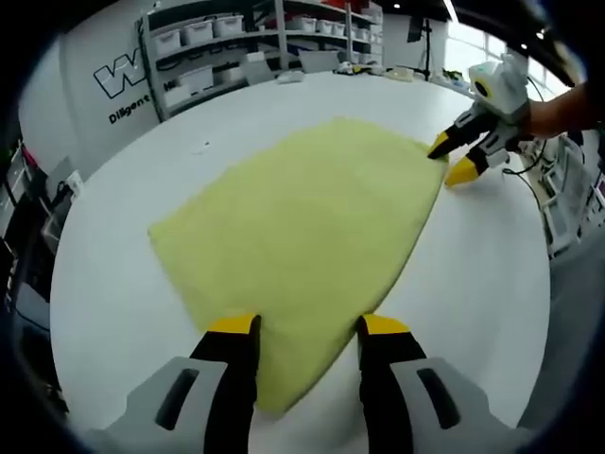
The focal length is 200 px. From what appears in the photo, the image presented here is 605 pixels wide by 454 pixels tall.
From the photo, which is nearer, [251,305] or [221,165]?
[251,305]

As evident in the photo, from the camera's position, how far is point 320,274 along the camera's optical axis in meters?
0.14

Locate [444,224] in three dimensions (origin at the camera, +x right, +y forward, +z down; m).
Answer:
(0.138, 0.167, -0.002)

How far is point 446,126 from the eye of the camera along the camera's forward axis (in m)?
0.36

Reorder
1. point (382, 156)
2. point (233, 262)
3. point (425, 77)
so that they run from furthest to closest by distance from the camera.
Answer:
point (425, 77) > point (382, 156) > point (233, 262)

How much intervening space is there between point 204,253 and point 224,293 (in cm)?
4.6

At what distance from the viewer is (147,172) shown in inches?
11.71

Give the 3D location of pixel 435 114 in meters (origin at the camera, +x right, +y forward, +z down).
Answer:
(0.369, 0.422, -0.320)

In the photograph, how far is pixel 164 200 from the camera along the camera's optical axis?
224mm

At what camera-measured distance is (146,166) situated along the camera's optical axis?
0.32 m

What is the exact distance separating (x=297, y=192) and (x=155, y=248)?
166mm

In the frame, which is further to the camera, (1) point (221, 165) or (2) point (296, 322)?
(1) point (221, 165)

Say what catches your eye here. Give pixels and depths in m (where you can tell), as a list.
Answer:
- round white table [132,189]
- pale yellow garment [302,218]: 0.178 m
- lettered wall [128,81]

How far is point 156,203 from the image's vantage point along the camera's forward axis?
223 millimetres

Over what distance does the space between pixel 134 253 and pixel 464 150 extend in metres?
0.54

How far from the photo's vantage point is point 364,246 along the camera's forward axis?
15.4 centimetres

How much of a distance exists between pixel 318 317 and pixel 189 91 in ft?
7.57

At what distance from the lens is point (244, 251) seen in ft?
0.52
